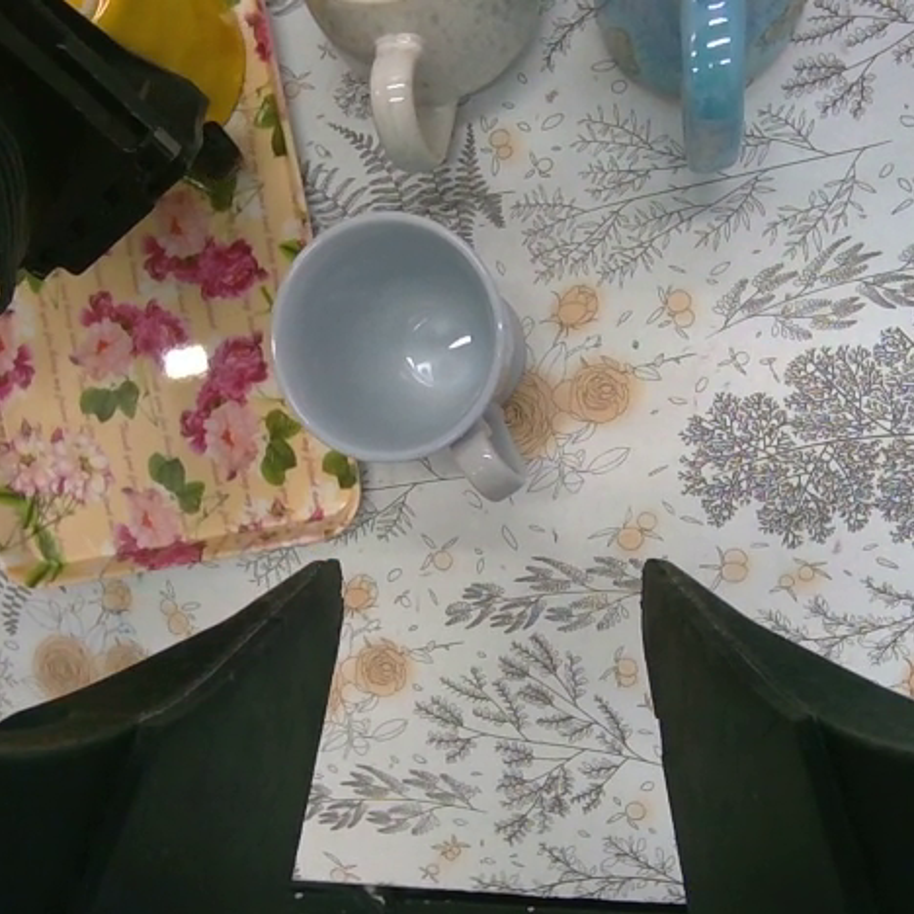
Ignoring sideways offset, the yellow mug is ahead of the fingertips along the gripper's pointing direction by 25 centimeters.
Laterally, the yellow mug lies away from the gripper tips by 12 centimeters to the left.
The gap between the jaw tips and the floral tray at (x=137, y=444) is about 31 centimeters.
